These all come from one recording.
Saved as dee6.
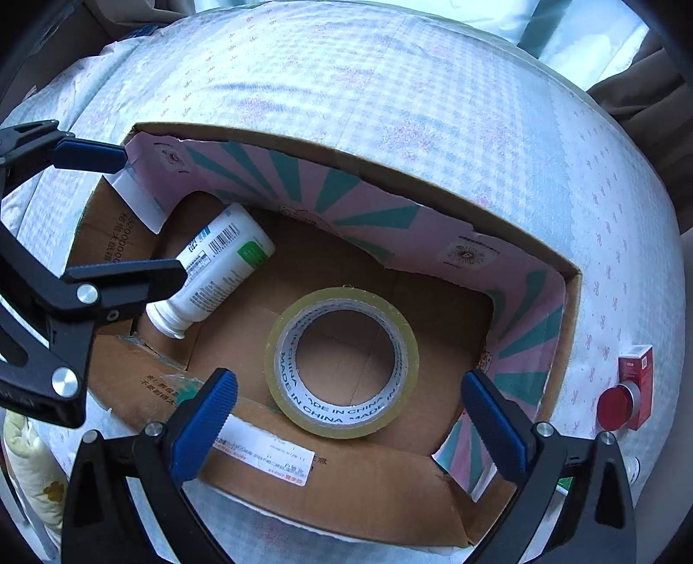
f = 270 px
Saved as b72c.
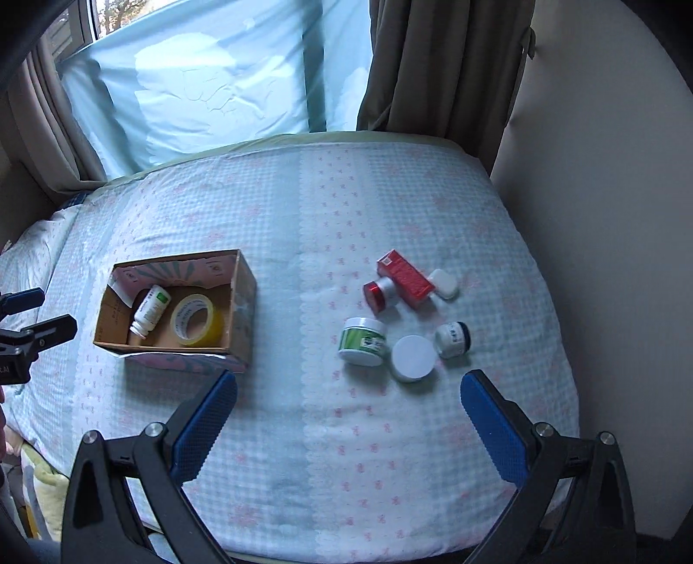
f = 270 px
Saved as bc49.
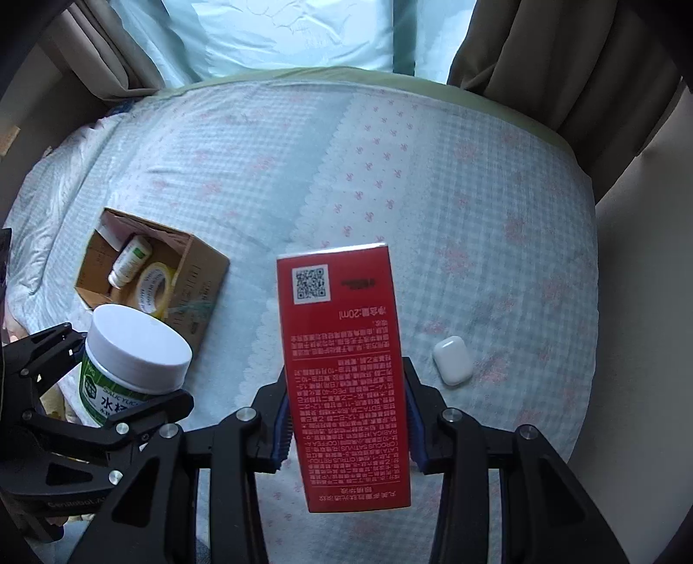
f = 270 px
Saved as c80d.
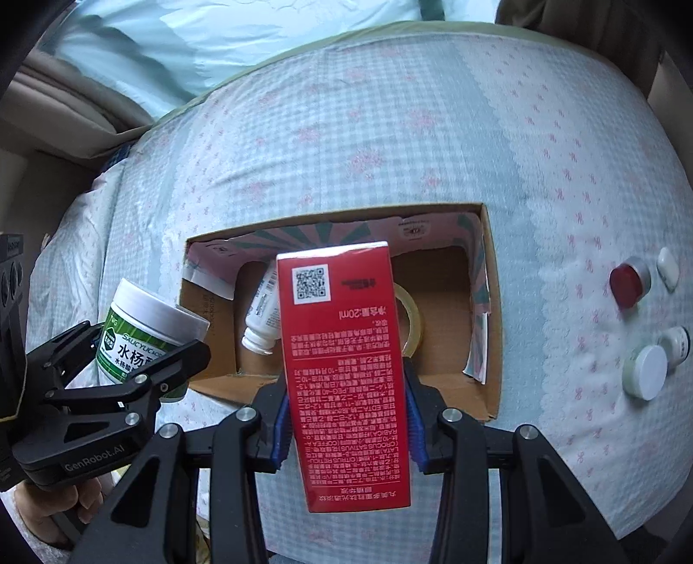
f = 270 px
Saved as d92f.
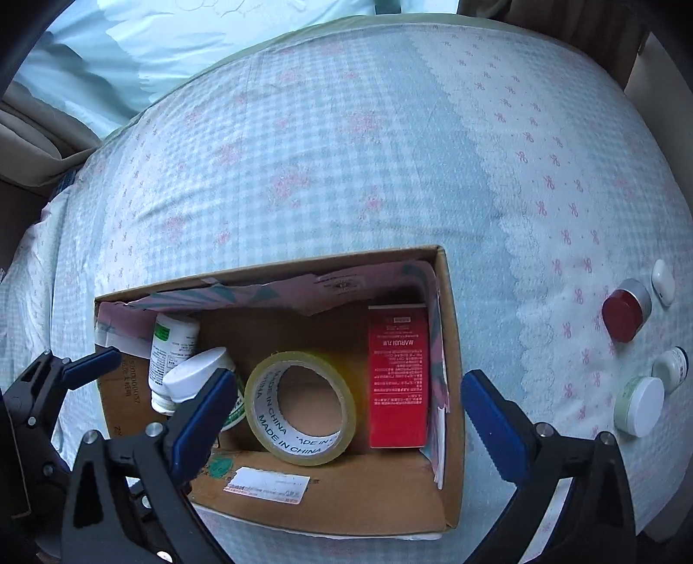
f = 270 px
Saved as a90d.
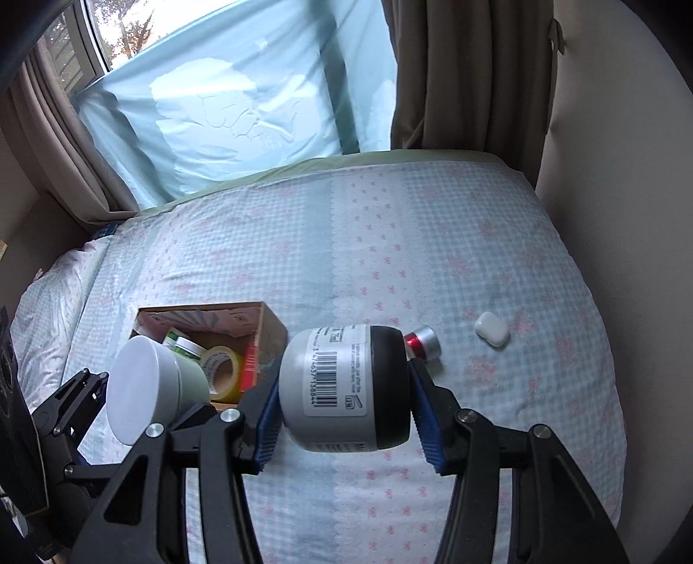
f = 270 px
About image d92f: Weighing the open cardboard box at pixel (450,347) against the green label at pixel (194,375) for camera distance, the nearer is the open cardboard box.
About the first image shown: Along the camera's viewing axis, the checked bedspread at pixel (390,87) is 0.225 meters out.
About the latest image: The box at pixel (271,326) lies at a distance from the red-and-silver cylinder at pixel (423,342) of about 0.225 meters.
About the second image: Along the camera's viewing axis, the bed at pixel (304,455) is 0.349 meters out.
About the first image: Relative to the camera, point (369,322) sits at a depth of 0.195 meters.
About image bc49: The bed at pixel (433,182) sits 0.371 meters from the camera.
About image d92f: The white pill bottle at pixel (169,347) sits 0.210 meters from the camera.
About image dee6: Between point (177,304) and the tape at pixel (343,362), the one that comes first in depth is point (177,304).
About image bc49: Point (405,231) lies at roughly 0.360 meters from the camera.
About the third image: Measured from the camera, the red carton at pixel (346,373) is 0.089 meters away.
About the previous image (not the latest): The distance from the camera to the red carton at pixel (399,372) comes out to 0.176 meters.
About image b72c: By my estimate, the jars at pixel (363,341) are 0.374 meters from the camera.
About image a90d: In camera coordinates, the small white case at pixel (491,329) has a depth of 0.379 meters.
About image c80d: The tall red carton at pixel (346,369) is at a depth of 0.090 meters.
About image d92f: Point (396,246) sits 0.226 meters from the camera.
